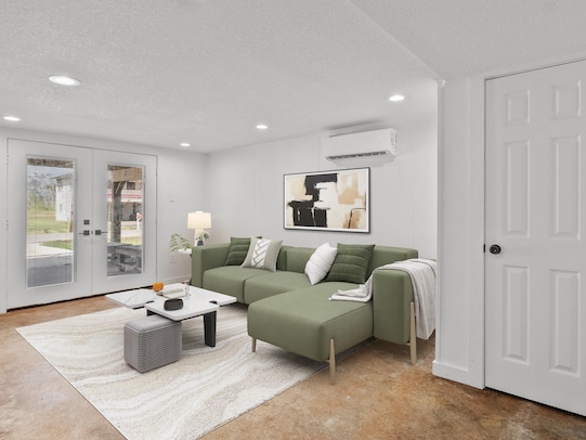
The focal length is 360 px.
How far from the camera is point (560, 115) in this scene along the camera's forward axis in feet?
7.09

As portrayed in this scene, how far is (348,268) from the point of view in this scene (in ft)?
12.7

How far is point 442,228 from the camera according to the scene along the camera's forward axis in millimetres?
2651

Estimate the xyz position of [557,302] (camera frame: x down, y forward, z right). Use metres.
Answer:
(0.51, 2.22, 1.64)

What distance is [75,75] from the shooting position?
2.71 metres

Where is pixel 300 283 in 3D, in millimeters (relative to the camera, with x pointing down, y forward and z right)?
(688, 3977, 86)

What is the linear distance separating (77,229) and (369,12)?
4.88m

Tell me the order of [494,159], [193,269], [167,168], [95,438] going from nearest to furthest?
[95,438], [494,159], [193,269], [167,168]

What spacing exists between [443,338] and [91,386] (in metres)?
2.55

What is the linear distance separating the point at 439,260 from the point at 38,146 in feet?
16.4

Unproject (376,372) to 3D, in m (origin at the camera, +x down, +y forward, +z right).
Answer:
(1.17, 2.80, 0.64)

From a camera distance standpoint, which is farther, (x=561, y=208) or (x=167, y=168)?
(x=167, y=168)

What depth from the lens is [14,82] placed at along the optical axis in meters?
2.88

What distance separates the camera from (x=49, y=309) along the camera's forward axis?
4.65m

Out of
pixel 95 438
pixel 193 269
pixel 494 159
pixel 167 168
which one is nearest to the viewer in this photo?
pixel 95 438

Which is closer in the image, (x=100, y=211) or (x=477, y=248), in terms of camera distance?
(x=477, y=248)

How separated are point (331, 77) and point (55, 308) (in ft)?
14.5

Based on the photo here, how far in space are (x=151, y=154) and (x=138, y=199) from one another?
0.75m

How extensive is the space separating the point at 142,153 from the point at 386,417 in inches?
199

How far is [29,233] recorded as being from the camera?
15.5ft

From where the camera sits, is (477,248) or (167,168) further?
(167,168)

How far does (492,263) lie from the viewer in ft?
8.05

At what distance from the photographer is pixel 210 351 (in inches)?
127
